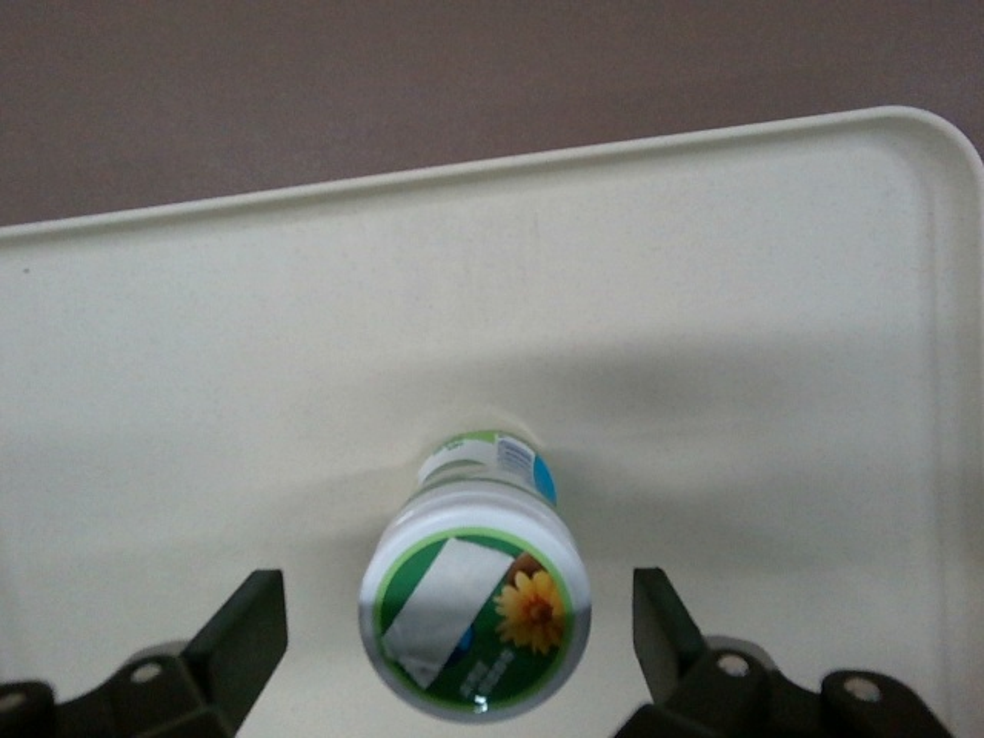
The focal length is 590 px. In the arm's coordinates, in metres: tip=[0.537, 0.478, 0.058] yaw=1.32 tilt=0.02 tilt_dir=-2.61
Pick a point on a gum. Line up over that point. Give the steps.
Gum: at (475, 635)
Spot straight below the gripper: (462, 573)
Error right in the image ≈ 0.005 m
Error up in the image ≈ -0.007 m
Image right, in the arm's axes = (cos(yaw), sin(yaw)) = (cos(1.32), sin(1.32)) = (0.248, 0.969)
Image up, in the arm's axes = (-sin(yaw), cos(yaw)) = (-0.969, 0.248)
Move = error right × image right + error up × image up = 0.005 × (0.248, 0.969) + (-0.007) × (-0.969, 0.248) = (0.008, 0.003) m
Target = tip + move = (0.537, 0.478) + (0.008, 0.003) = (0.545, 0.481) m
Distance to move = √(0.008² + 0.003²) = 0.009 m
Already lined up (within 0.02 m)? 0.009 < 0.02, so yes
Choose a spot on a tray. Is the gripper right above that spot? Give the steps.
Tray: at (738, 308)
Spot straight below the gripper: (462, 573)
Error right in the image ≈ 0.095 m
Error up in the image ≈ 0.067 m
Image right, in the arm's axes = (cos(yaw), sin(yaw)) = (cos(1.32), sin(1.32)) = (0.248, 0.969)
Image up, in the arm's axes = (-sin(yaw), cos(yaw)) = (-0.969, 0.248)
Move = error right × image right + error up × image up = 0.095 × (0.248, 0.969) + 0.067 × (-0.969, 0.248) = (-0.041, 0.109) m
Target = tip + move = (0.537, 0.478) + (-0.041, 0.109) = (0.496, 0.587) m
Distance to move = √((-0.041)² + 0.109²) = 0.116 m
Lined up (within 0.02 m)? 0.116 ≥ 0.02, so no
